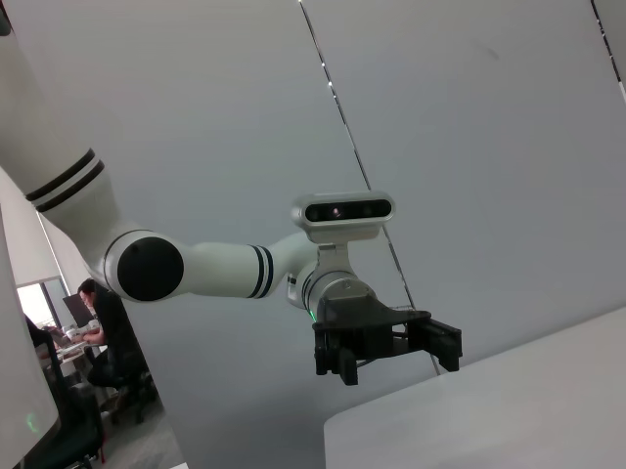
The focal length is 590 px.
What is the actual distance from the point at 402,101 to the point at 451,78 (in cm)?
7.5

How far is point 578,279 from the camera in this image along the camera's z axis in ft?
2.87

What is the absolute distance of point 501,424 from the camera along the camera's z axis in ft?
2.18

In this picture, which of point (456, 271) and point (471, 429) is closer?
point (471, 429)

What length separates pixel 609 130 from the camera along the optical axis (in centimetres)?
85.0

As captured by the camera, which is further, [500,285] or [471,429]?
[500,285]

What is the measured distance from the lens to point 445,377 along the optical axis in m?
0.87

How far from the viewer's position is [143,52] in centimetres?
83.9

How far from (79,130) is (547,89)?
663mm

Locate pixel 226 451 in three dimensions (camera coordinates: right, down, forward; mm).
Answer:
(-140, 324, 894)

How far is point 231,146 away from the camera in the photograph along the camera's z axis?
852 millimetres

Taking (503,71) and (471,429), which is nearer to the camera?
(471,429)

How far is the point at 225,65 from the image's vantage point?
84.0cm

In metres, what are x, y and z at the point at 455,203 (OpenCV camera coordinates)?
(0.197, -0.047, 0.861)

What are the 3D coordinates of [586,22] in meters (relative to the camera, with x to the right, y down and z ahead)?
(0.372, -0.298, 0.835)

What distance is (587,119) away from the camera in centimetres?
84.8

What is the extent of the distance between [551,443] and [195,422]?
51.7 cm

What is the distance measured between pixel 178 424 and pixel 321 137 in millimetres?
476

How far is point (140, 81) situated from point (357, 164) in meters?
0.33

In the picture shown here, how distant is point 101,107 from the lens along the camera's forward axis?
2.771 feet

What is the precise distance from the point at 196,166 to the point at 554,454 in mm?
581
